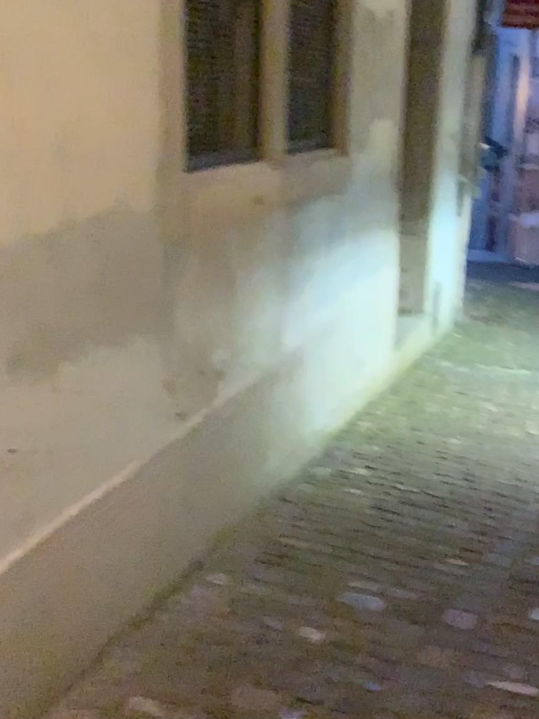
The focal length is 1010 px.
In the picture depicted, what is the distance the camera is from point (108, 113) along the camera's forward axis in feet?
6.83

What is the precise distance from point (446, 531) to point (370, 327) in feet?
5.64

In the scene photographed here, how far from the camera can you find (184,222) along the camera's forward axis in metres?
2.54

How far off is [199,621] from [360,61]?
8.23 feet

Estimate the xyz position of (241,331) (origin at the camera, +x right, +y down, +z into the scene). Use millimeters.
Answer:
(-83, -84, 3014)

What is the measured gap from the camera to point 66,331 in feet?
6.63

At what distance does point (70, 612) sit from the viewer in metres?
2.15

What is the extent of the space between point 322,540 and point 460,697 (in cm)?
91

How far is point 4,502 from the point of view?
6.10 ft

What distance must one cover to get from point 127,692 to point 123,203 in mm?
1039

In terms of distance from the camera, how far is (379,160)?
4595 millimetres

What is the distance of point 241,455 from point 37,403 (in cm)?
124

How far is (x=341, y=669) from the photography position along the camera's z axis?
2.30 m

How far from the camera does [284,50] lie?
3213 mm

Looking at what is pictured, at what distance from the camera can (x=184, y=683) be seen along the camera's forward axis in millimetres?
2199

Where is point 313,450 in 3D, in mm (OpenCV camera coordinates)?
(168, 350, 3893)

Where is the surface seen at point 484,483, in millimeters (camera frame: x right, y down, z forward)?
(772, 447, 3611)
